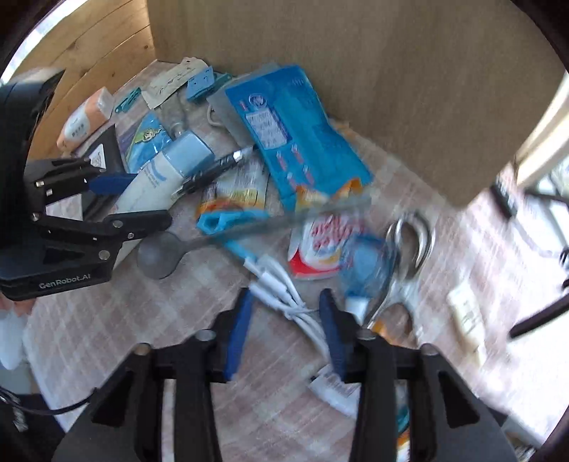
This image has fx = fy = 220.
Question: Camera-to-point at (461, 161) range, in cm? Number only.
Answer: 11.0

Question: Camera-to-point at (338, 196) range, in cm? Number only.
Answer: 13.6

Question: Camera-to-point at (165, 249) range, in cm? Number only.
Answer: 14.1

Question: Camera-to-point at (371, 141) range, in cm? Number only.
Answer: 16.0

